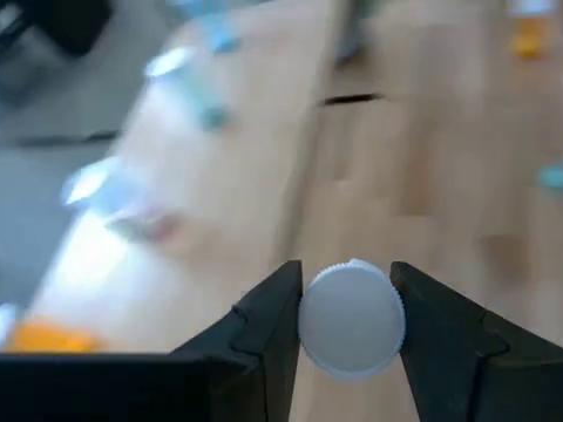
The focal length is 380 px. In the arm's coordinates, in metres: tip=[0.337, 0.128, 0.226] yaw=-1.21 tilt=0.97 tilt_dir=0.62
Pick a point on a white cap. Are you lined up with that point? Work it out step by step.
White cap: at (351, 319)
Where the gripper would land if lowered vertically: (353, 280)
Offset right in the image ≈ 0.003 m
Offset up in the image ≈ -0.016 m
Image right, in the arm's axes = (cos(yaw), sin(yaw)) = (cos(-1.21), sin(-1.21)) = (0.353, -0.936)
Image up, in the arm's axes = (-sin(yaw), cos(yaw)) = (0.936, 0.353)
Move = offset right × image right + offset up × image up = 0.003 × (0.353, -0.936) + (-0.016) × (0.936, 0.353) = (-0.014, -0.008) m
New position = tip + move = (0.337, 0.128) + (-0.014, -0.008) = (0.323, 0.120) m
Distance to move = √((-0.014)² + (-0.008)²) = 0.016 m
Lined up (within 0.02 m)? 0.016 < 0.02, so yes
